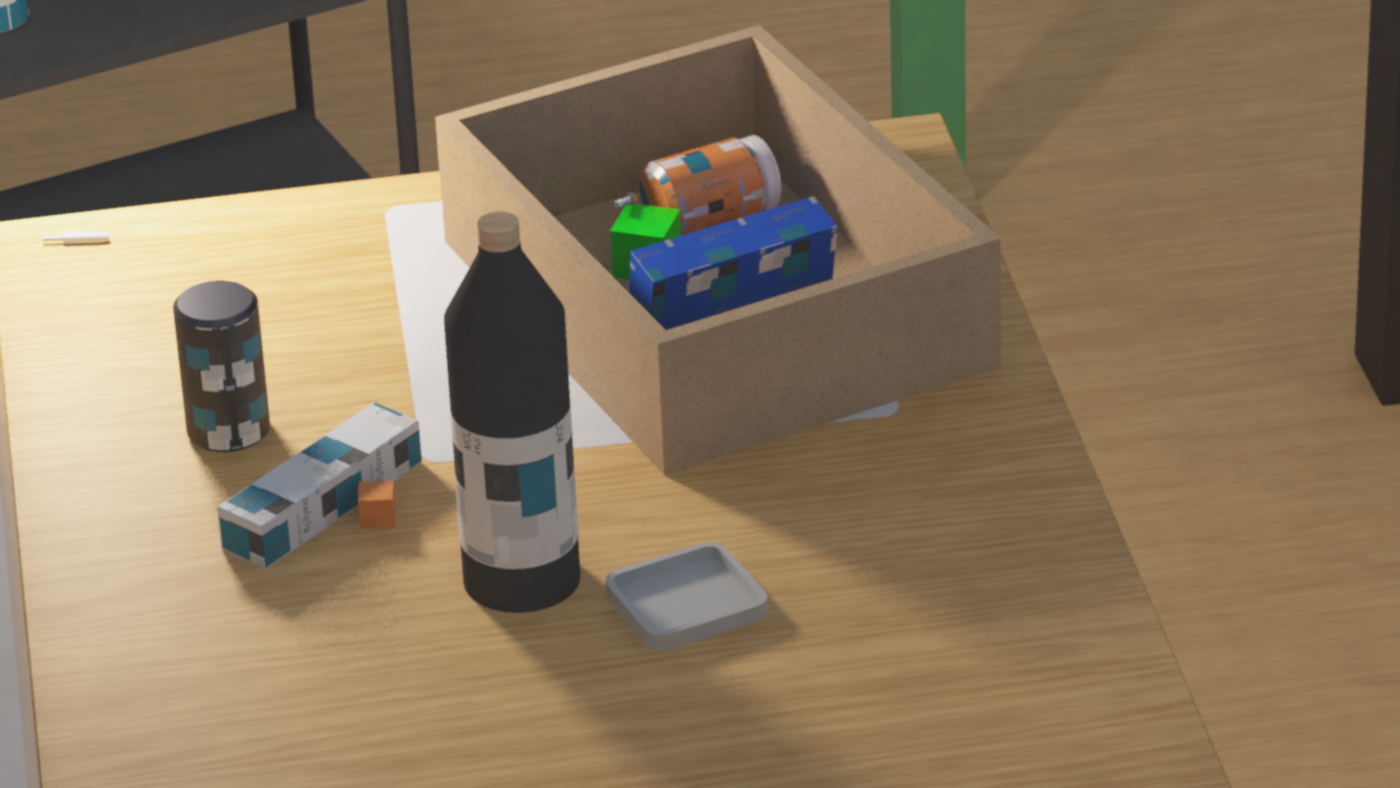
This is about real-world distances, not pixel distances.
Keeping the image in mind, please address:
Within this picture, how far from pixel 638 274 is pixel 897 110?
6.670 ft

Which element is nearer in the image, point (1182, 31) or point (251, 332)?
point (251, 332)

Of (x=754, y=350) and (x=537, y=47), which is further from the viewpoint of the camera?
(x=537, y=47)

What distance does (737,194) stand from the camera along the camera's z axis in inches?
157.25

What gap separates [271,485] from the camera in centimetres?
367.0

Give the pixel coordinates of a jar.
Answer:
(714, 183)

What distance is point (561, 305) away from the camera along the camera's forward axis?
3.50 m

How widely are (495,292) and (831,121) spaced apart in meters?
0.59

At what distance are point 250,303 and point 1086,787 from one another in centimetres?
78.5

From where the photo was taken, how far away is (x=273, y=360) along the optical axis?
12.766 ft

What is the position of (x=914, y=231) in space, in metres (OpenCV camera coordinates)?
(0.172, -0.130, 3.885)

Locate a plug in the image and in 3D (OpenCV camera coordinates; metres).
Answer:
(79, 237), at (-0.518, -0.131, 4.048)

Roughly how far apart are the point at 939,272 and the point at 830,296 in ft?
0.32

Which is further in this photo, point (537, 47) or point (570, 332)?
point (537, 47)

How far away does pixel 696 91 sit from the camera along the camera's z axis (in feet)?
13.33

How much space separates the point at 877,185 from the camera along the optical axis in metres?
3.92

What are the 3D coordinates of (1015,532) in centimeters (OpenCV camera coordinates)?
(23.8, 10.4, 365.4)

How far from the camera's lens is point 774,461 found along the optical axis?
3.75m

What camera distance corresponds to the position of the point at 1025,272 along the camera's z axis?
5755 millimetres
